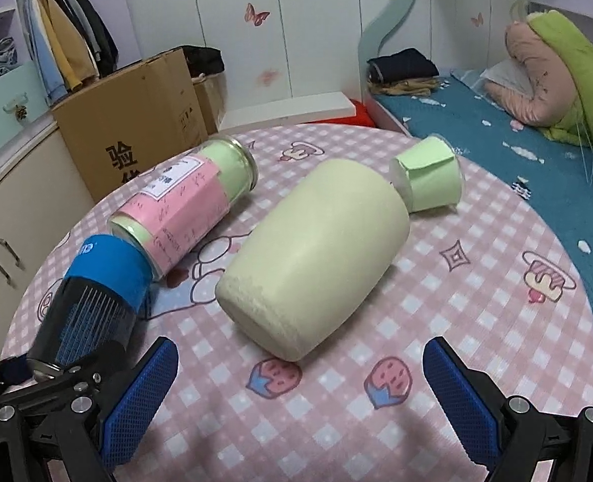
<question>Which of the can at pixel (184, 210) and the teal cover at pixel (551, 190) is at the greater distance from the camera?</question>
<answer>teal cover</answer>
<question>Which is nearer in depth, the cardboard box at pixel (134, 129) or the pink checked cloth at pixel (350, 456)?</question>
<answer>pink checked cloth</answer>
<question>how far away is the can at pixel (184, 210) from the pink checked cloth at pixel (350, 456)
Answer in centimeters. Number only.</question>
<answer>20.1</answer>
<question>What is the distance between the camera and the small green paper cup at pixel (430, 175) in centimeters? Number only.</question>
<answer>22.0</answer>
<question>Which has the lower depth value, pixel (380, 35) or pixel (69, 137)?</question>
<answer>pixel (69, 137)</answer>
